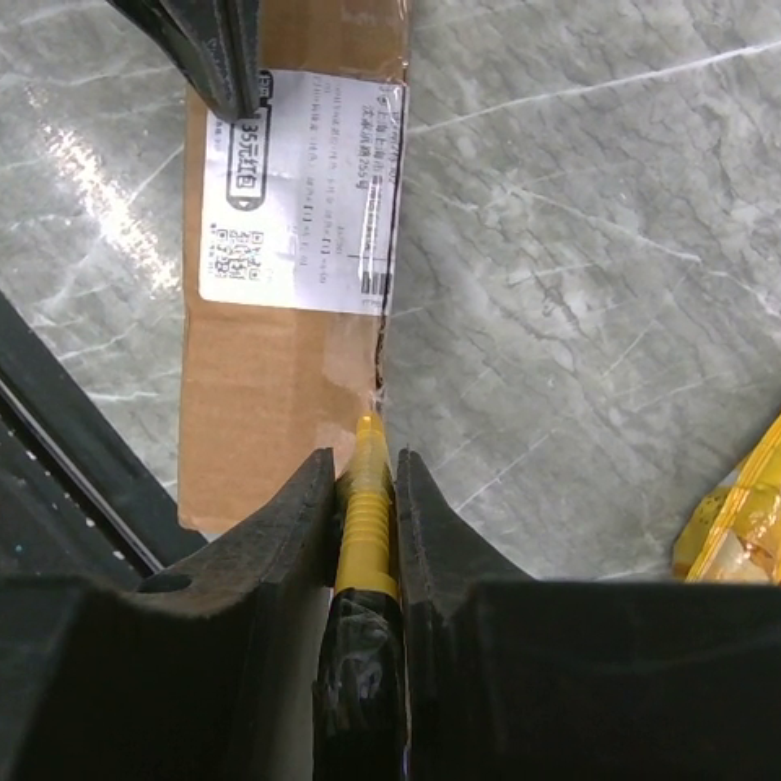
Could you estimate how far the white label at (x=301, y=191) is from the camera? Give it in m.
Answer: 0.208
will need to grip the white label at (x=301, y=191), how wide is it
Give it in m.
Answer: 0.064
